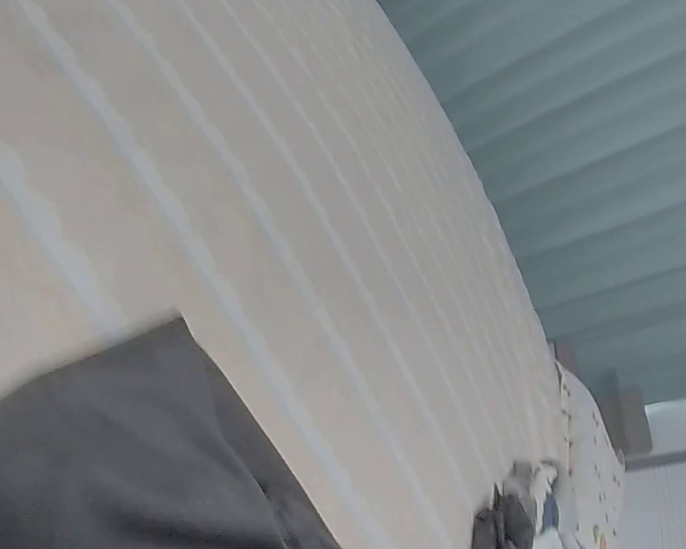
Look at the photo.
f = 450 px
Operator: Give the 3D distance separating point (582,412) and point (506,258).
1: 50.8 centimeters 2: 102.3 centimeters 3: 205.7 centimeters
Robot: 1
Operator: In this picture, how far from the camera is point (598,420)?
1: 276.4 centimeters 2: 126.2 centimeters 3: 605.6 centimeters
Robot: 2
Operator: Please report the distance between the lens and point (130,67).
1: 56.8 centimeters 2: 25.9 centimeters 3: 5.4 centimeters 4: 11.8 centimeters
Robot: 2
Operator: What is the distance between the camera and point (506,258)?
1: 114.2 centimeters 2: 72.2 centimeters
Robot: 1
Operator: Need depth of point (46,100) from the camera.
1: 11.2 centimeters 2: 19.5 centimeters 3: 6.4 centimeters 4: 3.7 centimeters
Robot: 2
